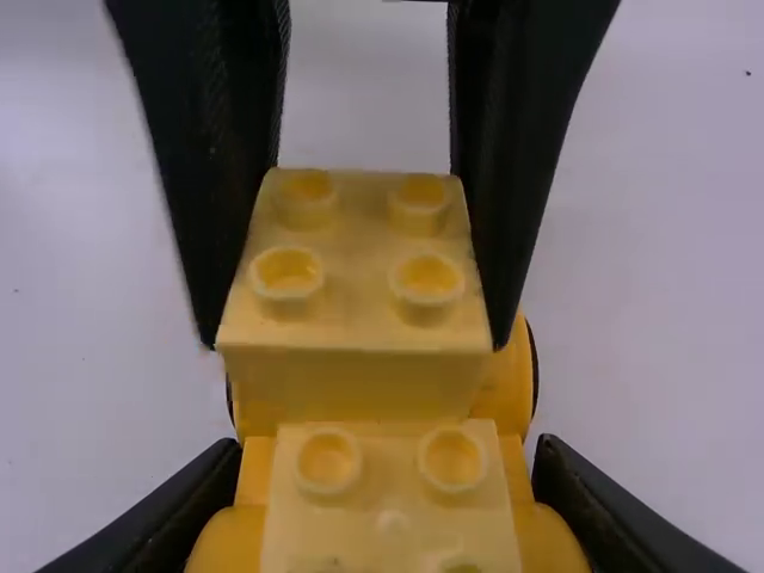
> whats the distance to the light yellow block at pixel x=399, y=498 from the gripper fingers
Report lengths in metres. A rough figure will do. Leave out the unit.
0.04
